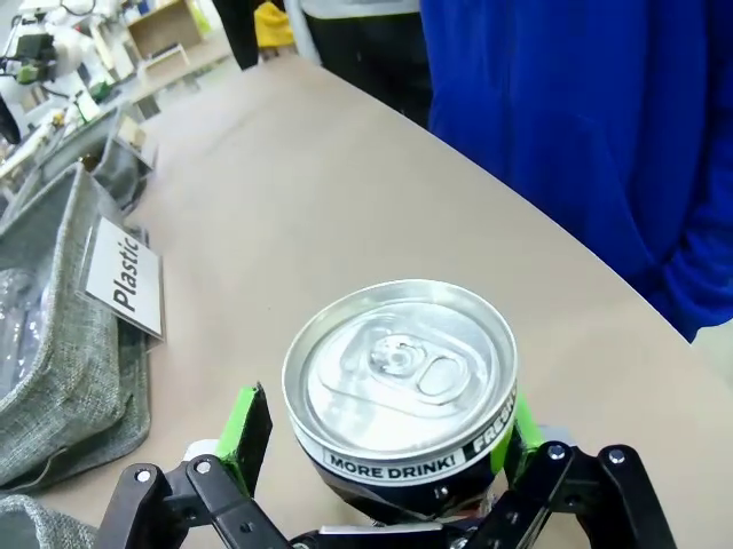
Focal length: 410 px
Prompt: Estimate how far from the lens the spot at (274, 344) is. Answer in mm.
Response: 277 millimeters

Prompt: What's the depth of the spot at (239, 261) in this frame? Answer in mm.
Response: 346 millimeters

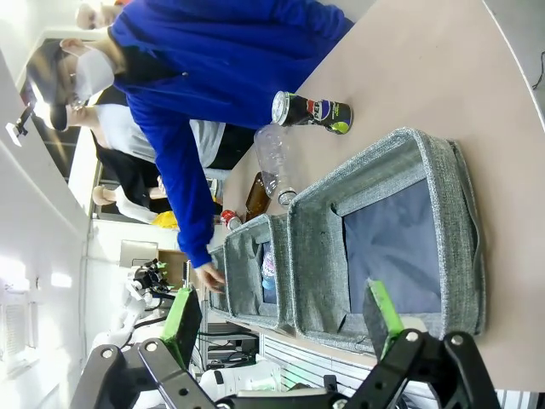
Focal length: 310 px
Prompt: Estimate how far from the lens the spot at (354, 262) is. Answer in mm.
Response: 465 millimeters

Prompt: What's the depth of the spot at (438, 151) in this frame? Answer in mm.
Response: 266 millimeters

